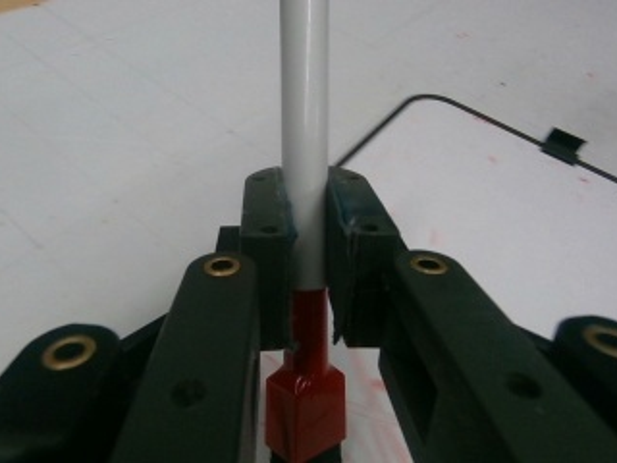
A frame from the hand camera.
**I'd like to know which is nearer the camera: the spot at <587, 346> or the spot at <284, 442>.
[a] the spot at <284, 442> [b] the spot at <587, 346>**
b

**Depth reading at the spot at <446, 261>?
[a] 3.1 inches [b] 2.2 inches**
a

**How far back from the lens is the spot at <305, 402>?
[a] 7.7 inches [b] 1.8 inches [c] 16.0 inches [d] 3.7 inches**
d

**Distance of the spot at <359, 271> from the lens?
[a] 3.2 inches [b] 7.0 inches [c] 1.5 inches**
a

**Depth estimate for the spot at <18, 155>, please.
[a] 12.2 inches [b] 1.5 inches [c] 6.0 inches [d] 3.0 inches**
c

